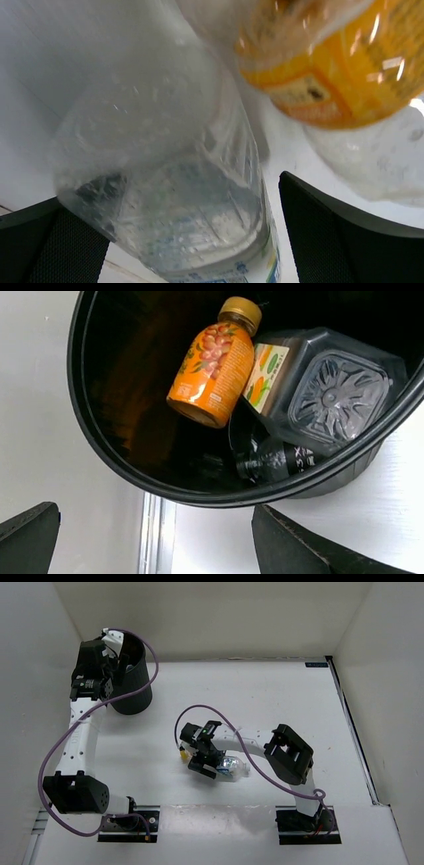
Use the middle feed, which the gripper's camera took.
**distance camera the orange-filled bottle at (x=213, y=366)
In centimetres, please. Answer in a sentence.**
The distance from the camera to the orange-filled bottle at (x=213, y=366) is 31.0 centimeters.

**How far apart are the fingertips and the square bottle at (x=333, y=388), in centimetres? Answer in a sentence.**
The Euclidean distance from the gripper fingertips to the square bottle at (x=333, y=388) is 16.3 centimeters.

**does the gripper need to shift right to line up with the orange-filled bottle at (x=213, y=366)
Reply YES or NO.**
YES

